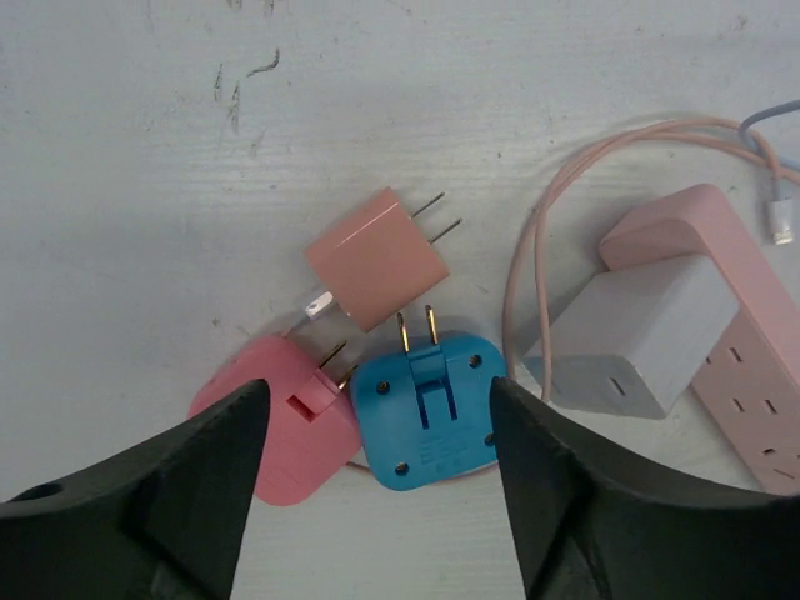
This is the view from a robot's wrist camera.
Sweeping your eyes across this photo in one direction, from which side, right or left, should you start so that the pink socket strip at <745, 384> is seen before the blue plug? Right
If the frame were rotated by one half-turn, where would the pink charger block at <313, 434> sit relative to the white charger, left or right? Right
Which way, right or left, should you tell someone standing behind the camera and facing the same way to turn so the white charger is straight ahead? Right
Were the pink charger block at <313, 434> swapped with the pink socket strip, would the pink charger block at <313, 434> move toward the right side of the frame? Yes
